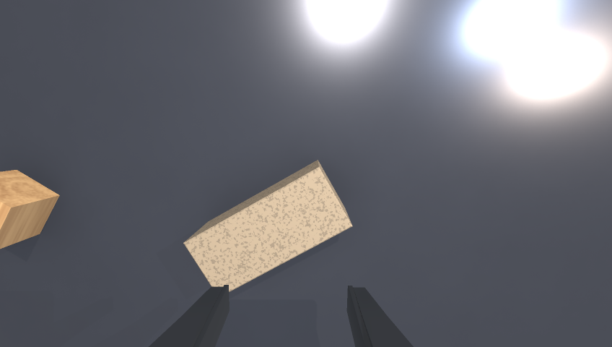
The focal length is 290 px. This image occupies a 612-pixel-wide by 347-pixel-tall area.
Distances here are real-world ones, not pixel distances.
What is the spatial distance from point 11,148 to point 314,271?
25.7cm

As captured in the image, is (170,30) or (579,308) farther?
(579,308)

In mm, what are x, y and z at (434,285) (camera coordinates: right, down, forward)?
(103, 91, 236)

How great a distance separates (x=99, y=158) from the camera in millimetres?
228

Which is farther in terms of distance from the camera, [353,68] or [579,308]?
[579,308]

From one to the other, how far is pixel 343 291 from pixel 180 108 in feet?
0.633

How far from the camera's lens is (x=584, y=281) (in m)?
0.233

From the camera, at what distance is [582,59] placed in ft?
0.686

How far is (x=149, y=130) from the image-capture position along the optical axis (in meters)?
0.224

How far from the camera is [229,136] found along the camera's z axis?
223 millimetres

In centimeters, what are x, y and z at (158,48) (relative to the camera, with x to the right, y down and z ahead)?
(-10.8, -9.1, 21.5)

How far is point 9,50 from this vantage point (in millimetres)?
218

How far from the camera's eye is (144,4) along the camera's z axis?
8.30 inches

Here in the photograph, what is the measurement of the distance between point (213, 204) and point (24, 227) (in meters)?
0.138

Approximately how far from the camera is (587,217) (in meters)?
0.225

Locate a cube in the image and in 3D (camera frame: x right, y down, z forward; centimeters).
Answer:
(22, 207), at (-19.8, 2.3, 20.4)

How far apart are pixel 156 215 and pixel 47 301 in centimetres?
12.4

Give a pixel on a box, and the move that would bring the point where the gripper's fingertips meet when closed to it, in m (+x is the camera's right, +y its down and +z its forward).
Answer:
(269,228), offset (-0.017, -0.006, 0.089)
